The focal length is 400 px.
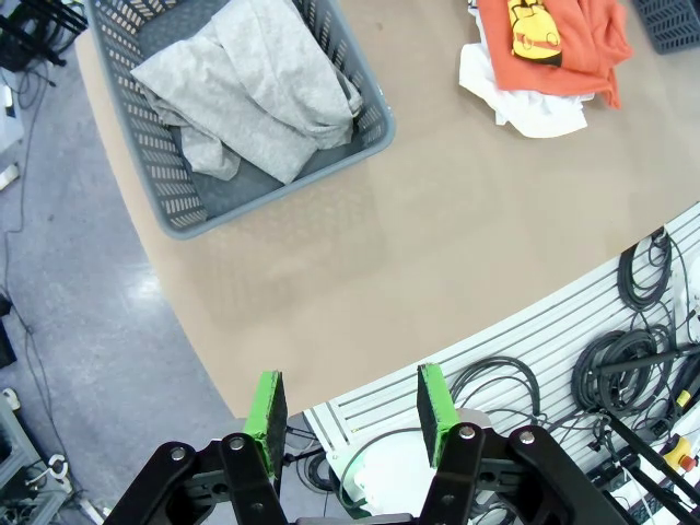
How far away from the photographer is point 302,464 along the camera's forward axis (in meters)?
1.439

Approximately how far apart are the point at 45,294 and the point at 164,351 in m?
0.590

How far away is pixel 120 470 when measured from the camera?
1.431 m

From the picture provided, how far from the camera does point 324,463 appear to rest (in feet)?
4.753

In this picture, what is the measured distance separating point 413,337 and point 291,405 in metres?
0.183

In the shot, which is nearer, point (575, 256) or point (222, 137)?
point (222, 137)

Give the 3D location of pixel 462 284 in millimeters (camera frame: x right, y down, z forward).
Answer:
(142, 26, 484)

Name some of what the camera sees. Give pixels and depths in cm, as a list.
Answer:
- table [438, 252]: 47.4 cm

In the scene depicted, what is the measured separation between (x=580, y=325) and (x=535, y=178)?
36.8cm

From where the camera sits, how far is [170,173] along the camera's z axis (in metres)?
0.371

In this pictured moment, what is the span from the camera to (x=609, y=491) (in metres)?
0.682

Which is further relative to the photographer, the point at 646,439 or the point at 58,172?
the point at 58,172

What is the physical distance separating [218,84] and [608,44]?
1.533 ft

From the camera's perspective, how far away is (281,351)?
0.480 meters

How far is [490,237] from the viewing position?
0.477 meters

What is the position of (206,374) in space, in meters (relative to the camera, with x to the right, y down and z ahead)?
(-0.539, 0.417, 1.385)

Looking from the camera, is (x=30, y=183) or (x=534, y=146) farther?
(x=30, y=183)

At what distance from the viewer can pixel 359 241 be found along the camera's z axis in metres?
0.464
